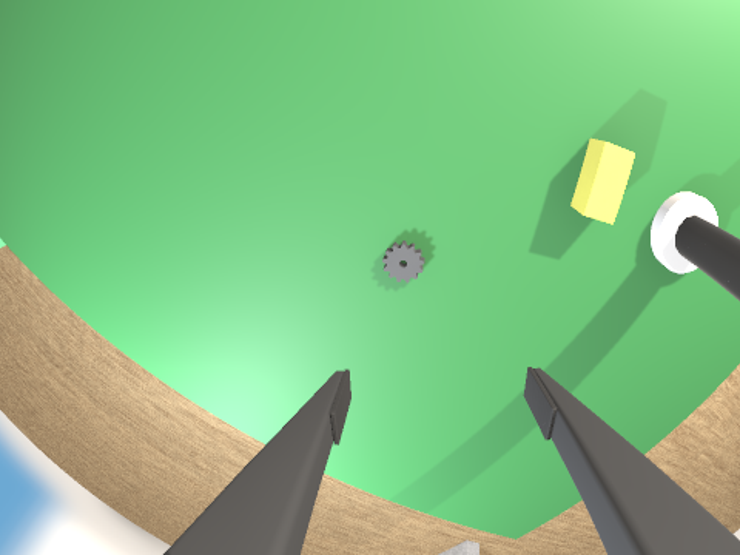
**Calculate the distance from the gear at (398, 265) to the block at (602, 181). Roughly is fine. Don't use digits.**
twenty-one centimetres

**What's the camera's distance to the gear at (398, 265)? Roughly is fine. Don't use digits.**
thirty-seven centimetres

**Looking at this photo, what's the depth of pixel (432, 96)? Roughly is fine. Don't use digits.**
thirty-one centimetres

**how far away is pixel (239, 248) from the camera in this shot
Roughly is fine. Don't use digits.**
forty centimetres

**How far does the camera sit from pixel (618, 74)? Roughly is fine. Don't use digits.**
twenty-six centimetres

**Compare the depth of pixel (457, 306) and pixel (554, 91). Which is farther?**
pixel (457, 306)

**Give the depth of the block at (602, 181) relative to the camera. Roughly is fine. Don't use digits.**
twenty-seven centimetres

